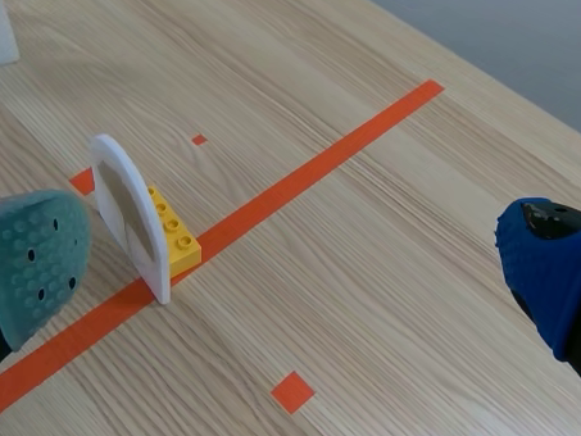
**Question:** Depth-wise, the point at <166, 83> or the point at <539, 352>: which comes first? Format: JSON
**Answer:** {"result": "point at <539, 352>"}

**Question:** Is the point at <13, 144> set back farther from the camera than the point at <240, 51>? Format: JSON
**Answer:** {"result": false}

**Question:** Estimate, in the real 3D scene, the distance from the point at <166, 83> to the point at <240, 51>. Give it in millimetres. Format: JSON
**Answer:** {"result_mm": 85}

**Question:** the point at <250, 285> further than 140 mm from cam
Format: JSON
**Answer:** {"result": true}

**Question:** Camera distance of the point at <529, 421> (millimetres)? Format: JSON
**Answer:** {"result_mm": 312}

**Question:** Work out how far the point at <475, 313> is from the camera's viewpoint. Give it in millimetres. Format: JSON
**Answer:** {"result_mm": 353}

